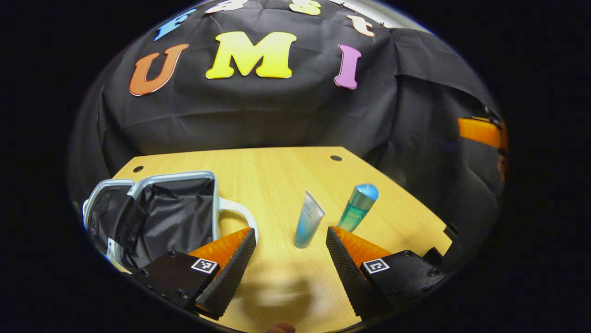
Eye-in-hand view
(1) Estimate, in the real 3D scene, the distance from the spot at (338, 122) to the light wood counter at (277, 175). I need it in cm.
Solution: roughly 41.9 centimetres
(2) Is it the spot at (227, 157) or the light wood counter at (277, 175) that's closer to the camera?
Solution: the light wood counter at (277, 175)
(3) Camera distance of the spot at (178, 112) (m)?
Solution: roughly 0.403 metres
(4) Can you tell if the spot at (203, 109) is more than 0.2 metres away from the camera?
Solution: yes
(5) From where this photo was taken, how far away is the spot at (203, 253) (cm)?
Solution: roughly 7.1 centimetres
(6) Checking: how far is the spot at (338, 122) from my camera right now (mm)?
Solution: roughly 628 millimetres
